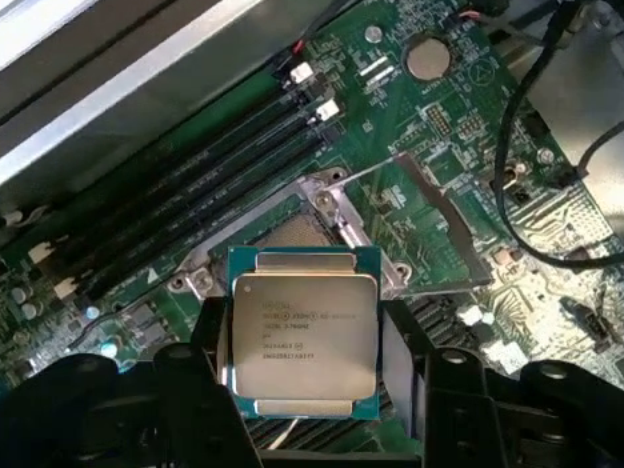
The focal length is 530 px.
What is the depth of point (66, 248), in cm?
25.4
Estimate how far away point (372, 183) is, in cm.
25.4
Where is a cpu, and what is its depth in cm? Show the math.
Pixel: (303, 334)
Edge pixels: (304, 248), (304, 415)
Size in the image = 415 − 248 = 167 px
True size ≈ 4.4 cm
Distance from the camera = focal length × true size / size in the image = 530 × 4.4 / 167 = 14.0 cm
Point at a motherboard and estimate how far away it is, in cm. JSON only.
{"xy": [466, 110], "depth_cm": 25.2}
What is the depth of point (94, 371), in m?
0.102
